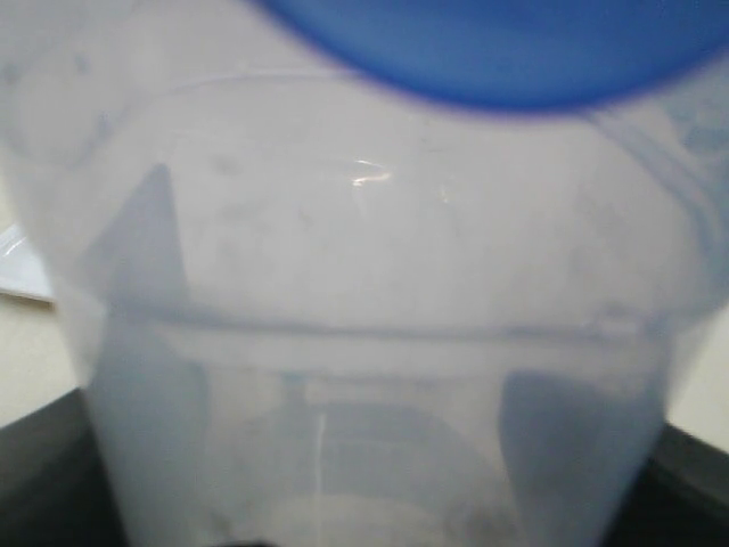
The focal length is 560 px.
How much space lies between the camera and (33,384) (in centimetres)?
23.4

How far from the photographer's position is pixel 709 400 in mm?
248

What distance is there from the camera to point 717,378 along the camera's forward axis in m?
0.258

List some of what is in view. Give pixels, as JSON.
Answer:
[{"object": "blue lid", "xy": [501, 51]}, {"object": "clear container", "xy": [365, 343]}]

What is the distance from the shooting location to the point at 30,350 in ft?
0.816

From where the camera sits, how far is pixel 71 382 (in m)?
0.236
